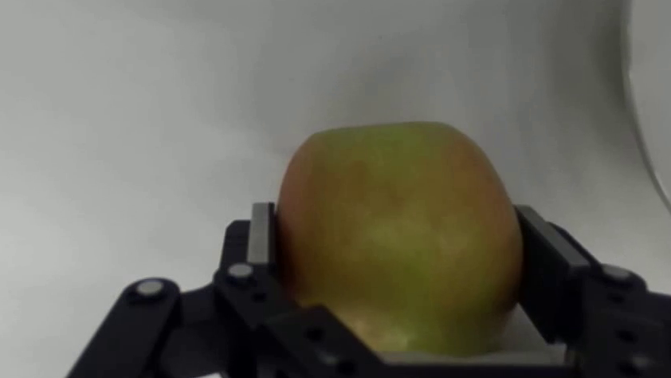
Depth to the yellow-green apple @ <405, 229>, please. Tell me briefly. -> 13.4 cm, roughly.
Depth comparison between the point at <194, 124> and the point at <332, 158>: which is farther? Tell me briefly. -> The point at <194, 124>, by depth.
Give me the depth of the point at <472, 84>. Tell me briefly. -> Around 17.5 cm.
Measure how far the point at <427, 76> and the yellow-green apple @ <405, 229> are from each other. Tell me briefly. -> The distance is about 6.0 cm.
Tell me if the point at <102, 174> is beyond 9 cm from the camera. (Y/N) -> Y
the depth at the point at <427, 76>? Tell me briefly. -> Close to 17.2 cm.
